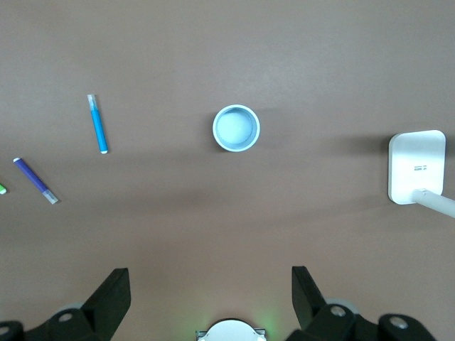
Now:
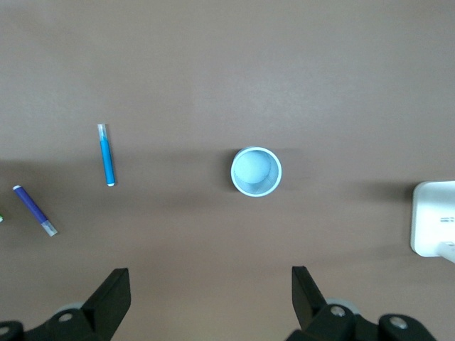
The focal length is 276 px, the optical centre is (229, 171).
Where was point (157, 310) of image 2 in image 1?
[156, 269]
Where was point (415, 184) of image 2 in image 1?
[390, 136]
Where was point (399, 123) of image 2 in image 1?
[372, 78]
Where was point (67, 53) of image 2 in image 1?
[52, 27]
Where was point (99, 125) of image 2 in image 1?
[89, 95]
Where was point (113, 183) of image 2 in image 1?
[106, 150]
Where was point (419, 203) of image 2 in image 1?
[394, 154]
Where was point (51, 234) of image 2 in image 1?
[52, 202]
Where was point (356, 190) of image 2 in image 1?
[334, 144]
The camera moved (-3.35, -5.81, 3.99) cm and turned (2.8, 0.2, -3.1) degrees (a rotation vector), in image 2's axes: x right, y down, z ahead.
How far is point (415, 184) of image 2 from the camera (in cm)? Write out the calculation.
Same point in image 1: (390, 136)
Lens distortion: small
Without the rotation = (390, 136) rotated by (-2.8, -0.2, 3.1) degrees = (389, 158)
Disparity in x = 389 - 415 = -26 px
Pixels from centre = 389 - 229 = 160 px
Depth = (focal length * move right - pixels from centre * move ahead) / disparity = (276 * (-3.35) - 160 * 3.99) / (-26) = (-924.6 - 638.4) / (-26) = -1563 / (-26) = 60.1 cm
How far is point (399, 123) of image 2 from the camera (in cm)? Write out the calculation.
Same point in image 1: (372, 78)
Lens distortion: small
Without the rotation = (372, 78) rotated by (-2.8, -0.2, 3.1) degrees = (373, 101)
Disparity in x = 373 - 399 = -26 px
Pixels from centre = 373 - 229 = 144 px
Depth = (focal length * move right - pixels from centre * move ahead) / disparity = (276 * (-3.35) - 144 * 3.99) / (-26) = (-924.6 - 574.56) / (-26) = -1499.16 / (-26) = 57.7 cm
